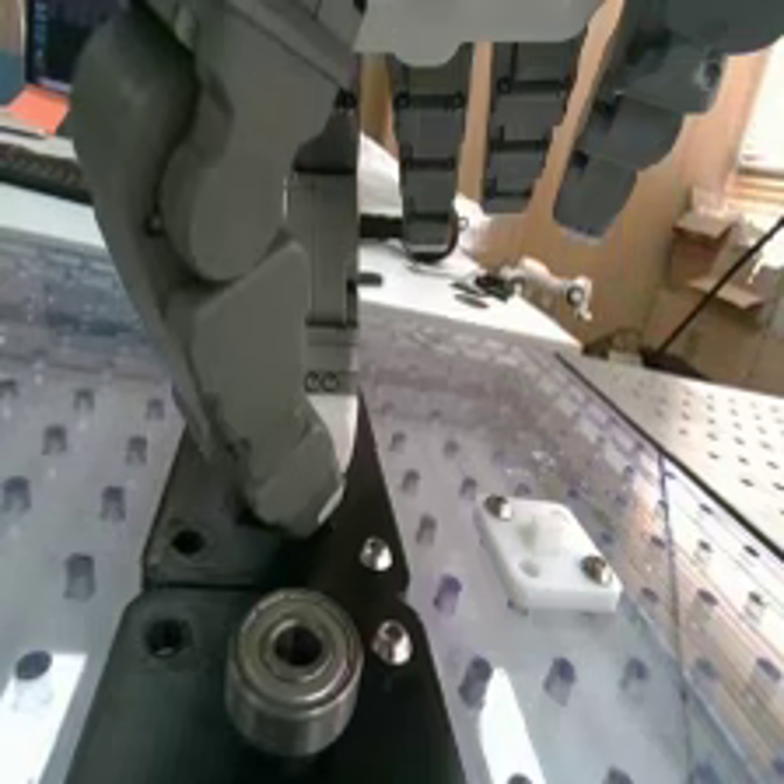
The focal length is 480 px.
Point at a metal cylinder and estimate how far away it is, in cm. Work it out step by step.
Location: (295, 673)
Edge pixels: (230, 662), (357, 683)
Apparent size = sqrt((357 - 230)^2 + (683 - 662)^2) = 129 px
True size ≈ 2.2 cm
Distance from the camera = focal length * true size / apparent size = 480 * 2.2 / 129 = 8.2 cm
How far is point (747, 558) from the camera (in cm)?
20.4
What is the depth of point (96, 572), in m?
0.120
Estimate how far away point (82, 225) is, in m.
0.605
